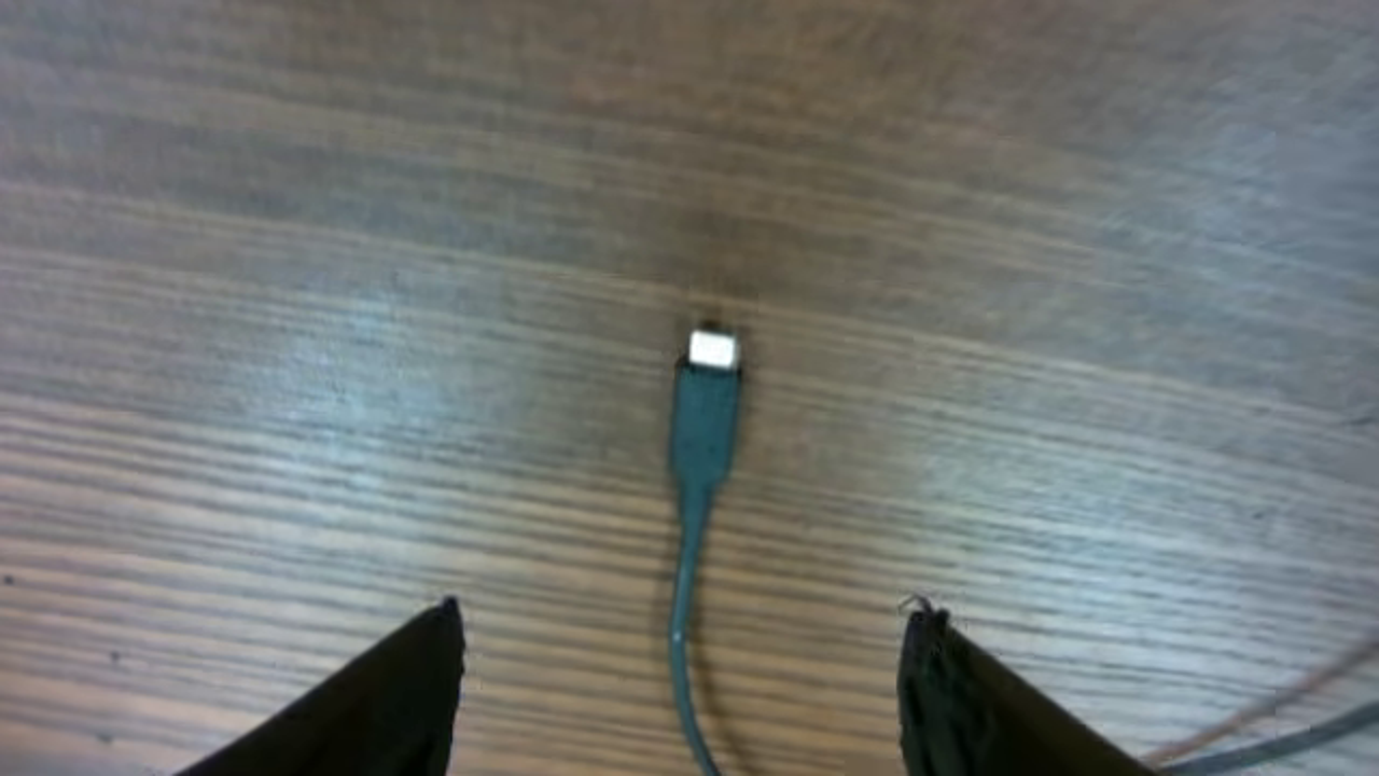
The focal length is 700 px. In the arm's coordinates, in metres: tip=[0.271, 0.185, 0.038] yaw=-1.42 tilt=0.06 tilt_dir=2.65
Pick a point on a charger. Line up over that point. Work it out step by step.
Charger: pixel (705, 414)
Going straight down, the gripper lands at: (692, 453)
Offset right in the image: about 0.003 m
Offset up in the image: about 0.010 m
Image right, in the arm's axes = (cos(yaw), sin(yaw)) = (cos(-1.42), sin(-1.42)) = (0.150, -0.989)
Image up, in the arm's axes = (-sin(yaw), cos(yaw)) = (0.989, 0.150)
Move = offset right * image right + offset up * image up = 0.003 * (0.150, -0.989) + 0.010 * (0.989, 0.150) = (0.010, -0.001) m
Goal = tip + move = (0.271, 0.185) + (0.010, -0.001) = (0.281, 0.184) m
Length of the move = sqrt(0.010^2 + (-0.001)^2) = 0.010 m
Lined up before the move (within 0.02 m)? 0.010 < 0.02, so yes
